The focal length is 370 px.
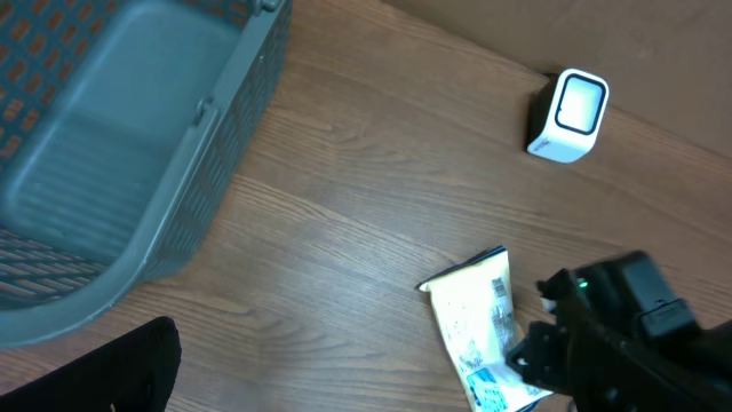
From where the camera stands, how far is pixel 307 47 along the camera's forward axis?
581mm

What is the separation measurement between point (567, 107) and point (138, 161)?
615 mm

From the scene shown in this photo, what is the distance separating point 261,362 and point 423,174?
1.136 feet

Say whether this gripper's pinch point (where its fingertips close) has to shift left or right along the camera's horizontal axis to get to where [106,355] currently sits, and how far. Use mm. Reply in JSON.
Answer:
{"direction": "left", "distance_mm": 50}

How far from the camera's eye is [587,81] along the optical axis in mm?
566

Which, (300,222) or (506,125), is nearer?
(300,222)

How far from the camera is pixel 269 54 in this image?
0.314 meters

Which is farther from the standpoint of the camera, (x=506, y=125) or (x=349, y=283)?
(x=506, y=125)

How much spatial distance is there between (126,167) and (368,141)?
32.6cm

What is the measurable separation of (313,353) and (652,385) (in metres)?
0.463

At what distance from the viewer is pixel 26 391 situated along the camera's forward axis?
0.060 m

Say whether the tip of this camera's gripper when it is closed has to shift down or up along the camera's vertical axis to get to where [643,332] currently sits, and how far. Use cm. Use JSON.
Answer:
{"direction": "down", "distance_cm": 7.0}

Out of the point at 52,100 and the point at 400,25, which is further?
the point at 400,25

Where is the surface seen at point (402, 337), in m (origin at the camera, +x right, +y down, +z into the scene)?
(0.047, 0.178, 0.509)

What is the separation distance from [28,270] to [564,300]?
1.741ft

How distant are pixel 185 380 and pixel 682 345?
19.74 inches

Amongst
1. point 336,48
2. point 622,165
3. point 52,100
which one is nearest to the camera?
point 52,100

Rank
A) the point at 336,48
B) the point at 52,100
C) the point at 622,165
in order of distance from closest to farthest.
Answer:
the point at 52,100
the point at 336,48
the point at 622,165

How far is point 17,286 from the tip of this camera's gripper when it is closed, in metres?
0.317

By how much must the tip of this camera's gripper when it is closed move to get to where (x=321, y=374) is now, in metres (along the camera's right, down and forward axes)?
(-0.058, 0.182, 0.382)

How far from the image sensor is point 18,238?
40.4 cm

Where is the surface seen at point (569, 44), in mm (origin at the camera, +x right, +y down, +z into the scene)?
(323, -262, 591)

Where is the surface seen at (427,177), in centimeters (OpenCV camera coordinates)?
(9.1, -4.5, 57.2)

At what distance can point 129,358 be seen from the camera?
77mm

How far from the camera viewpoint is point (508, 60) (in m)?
0.655

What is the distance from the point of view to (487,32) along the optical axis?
0.622 meters

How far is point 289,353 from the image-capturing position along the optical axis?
1.560 ft
